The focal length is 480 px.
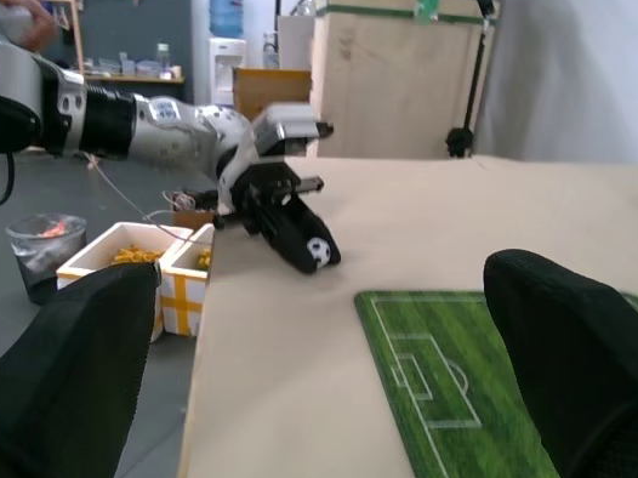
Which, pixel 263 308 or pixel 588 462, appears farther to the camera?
pixel 263 308

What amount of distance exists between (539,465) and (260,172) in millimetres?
295

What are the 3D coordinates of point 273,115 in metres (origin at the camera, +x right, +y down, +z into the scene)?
(-0.036, -0.099, 0.382)

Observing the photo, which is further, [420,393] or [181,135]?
[181,135]

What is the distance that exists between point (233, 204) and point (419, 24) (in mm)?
844

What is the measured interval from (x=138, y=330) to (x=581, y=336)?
75mm

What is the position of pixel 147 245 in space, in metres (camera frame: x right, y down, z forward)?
(-0.607, 0.023, 1.670)

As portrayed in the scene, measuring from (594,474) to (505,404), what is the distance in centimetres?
20.5

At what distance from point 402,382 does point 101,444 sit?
21.8 cm

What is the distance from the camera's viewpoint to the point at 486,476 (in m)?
0.212

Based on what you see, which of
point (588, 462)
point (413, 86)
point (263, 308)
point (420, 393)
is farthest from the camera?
point (413, 86)

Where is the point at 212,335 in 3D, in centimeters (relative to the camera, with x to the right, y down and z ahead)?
(-6.7, 6.1, 29.9)

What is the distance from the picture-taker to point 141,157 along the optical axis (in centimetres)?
41.9

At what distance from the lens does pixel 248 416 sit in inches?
9.38

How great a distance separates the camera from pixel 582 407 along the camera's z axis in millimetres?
70

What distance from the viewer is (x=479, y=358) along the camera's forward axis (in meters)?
0.292

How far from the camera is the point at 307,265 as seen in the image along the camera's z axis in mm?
378

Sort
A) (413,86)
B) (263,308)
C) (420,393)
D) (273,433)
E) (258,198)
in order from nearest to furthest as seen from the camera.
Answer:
1. (273,433)
2. (420,393)
3. (263,308)
4. (258,198)
5. (413,86)

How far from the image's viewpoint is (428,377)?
273 millimetres

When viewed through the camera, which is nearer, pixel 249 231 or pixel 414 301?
pixel 414 301

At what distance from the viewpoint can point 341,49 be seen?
1062 mm

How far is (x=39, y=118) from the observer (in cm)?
34.9

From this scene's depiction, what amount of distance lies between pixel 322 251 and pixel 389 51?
837 millimetres
